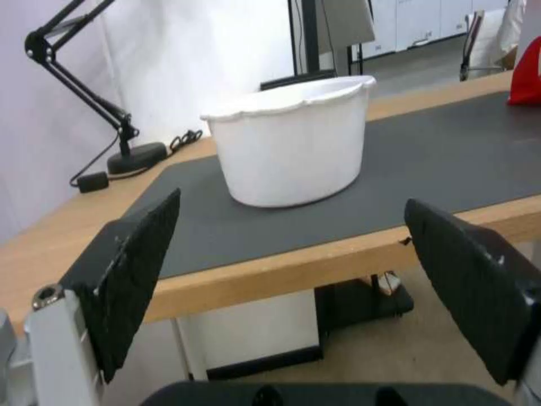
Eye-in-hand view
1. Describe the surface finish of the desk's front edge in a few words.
light wood finish
2. What is the Euclidean distance between the bowl near (290, 141) and the point at (446, 78)? Reply in plain English.
The Euclidean distance from the bowl near (290, 141) to the point at (446, 78) measures 357.7 cm.
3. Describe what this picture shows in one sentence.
A white tub sits on a dark grey mat on a wooden desk, with a black desk lamp to the left and dark gripper fingers in the foreground.
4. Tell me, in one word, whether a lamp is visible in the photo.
Yes
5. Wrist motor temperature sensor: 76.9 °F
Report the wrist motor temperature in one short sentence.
The wrist motor temperature is 76.9 °F.
6. Estimate the camera's range to the bowl near (290, 141). Reply in plain English.
From where the picture was taken, the bowl near (290, 141) is about 29.6 cm away.
